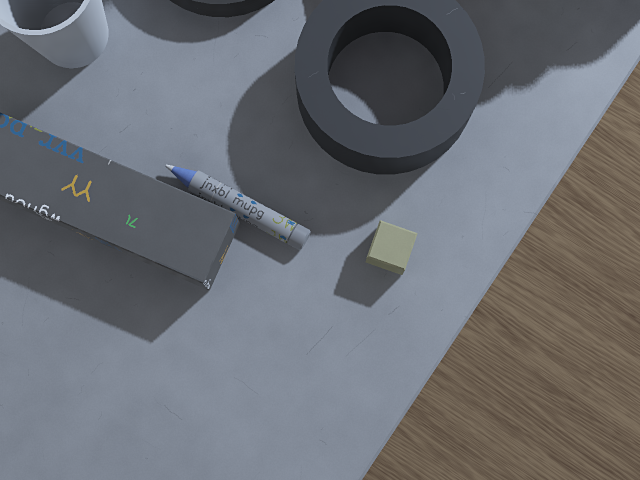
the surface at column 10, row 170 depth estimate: 26.5 inches
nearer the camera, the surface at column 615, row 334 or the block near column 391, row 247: the block near column 391, row 247
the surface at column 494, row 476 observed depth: 59.9 inches
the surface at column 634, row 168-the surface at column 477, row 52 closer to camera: the surface at column 477, row 52
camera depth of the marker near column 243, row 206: 27.3 inches
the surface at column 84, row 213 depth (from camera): 26.3 inches
